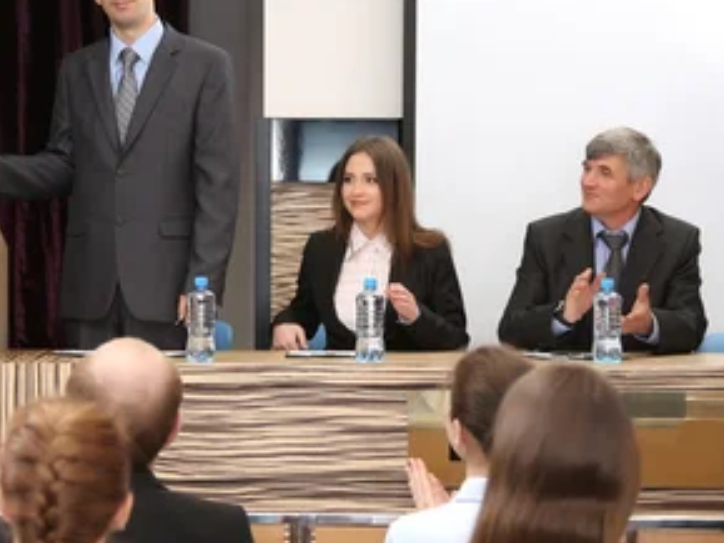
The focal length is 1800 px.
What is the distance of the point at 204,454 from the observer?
4179 mm

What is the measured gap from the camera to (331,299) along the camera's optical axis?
5208 mm

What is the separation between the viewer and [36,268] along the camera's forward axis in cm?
765

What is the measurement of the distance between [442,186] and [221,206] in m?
1.60

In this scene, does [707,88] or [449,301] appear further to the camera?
[707,88]

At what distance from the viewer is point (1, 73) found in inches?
294

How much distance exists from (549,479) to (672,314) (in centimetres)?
277

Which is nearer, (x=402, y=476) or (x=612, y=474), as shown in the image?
(x=612, y=474)

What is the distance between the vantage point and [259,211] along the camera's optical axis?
667cm

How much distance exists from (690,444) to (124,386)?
70.4 inches

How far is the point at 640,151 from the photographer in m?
5.04

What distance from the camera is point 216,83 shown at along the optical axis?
194 inches

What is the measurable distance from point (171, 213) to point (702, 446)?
161 cm

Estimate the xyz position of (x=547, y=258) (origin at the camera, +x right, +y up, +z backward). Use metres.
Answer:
(0.53, 0.04, -5.19)

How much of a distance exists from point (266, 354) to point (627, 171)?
3.80 feet

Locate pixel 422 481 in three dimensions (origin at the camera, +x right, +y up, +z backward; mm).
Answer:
(98, -343, -2941)

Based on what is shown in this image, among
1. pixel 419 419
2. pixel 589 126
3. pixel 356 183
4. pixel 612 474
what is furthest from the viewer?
pixel 589 126

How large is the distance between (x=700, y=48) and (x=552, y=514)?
14.9ft

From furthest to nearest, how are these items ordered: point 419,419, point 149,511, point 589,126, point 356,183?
point 589,126 > point 356,183 > point 419,419 > point 149,511

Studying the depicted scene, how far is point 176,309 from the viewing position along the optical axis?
4888 mm

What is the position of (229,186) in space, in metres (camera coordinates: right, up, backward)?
(-0.36, 0.23, -4.89)

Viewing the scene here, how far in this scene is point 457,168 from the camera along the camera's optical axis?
6307 millimetres

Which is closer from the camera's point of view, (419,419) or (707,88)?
(419,419)
